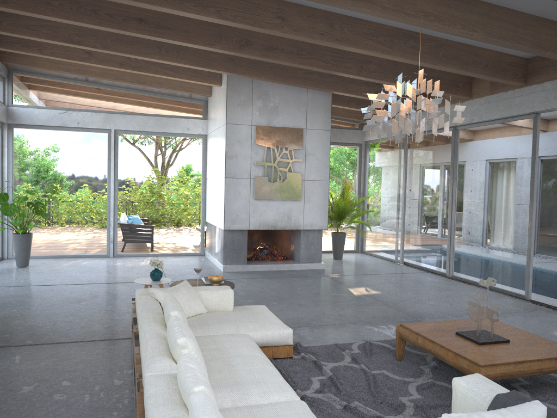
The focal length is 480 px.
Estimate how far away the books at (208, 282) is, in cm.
570.0
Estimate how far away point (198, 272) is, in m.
5.244
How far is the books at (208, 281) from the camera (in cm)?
570.0
